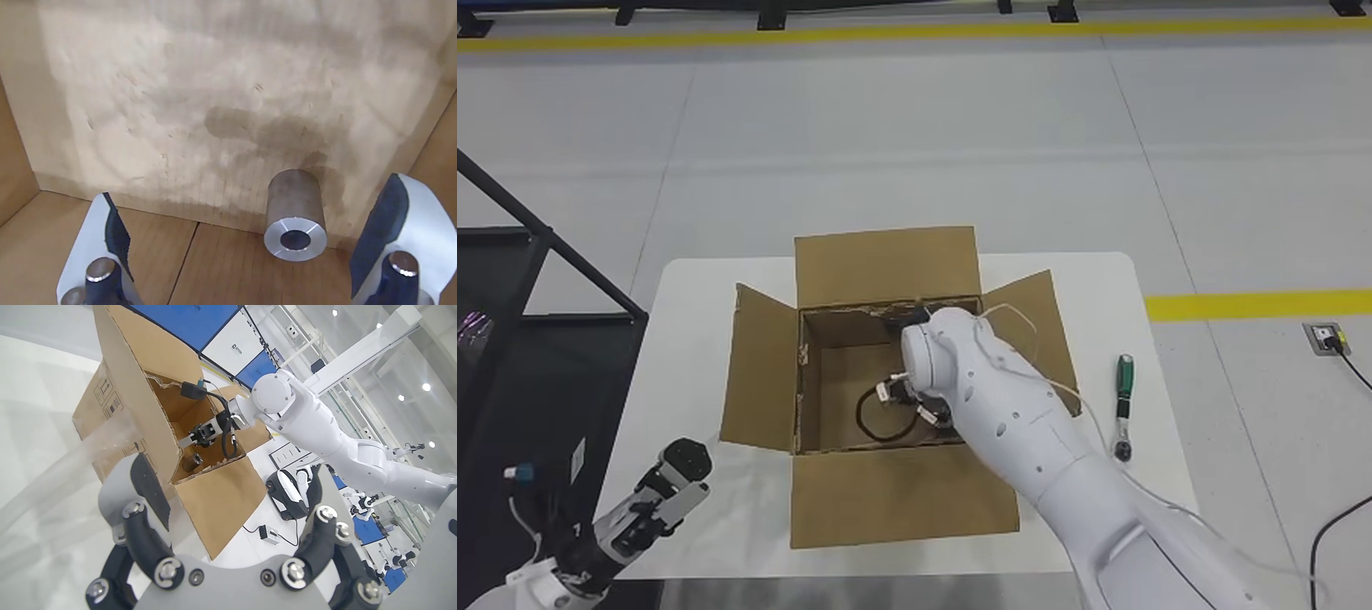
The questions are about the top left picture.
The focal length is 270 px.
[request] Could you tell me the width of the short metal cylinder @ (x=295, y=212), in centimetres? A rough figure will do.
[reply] About 4 centimetres
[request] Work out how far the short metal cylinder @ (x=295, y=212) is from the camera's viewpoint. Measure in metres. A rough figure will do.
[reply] About 0.17 metres
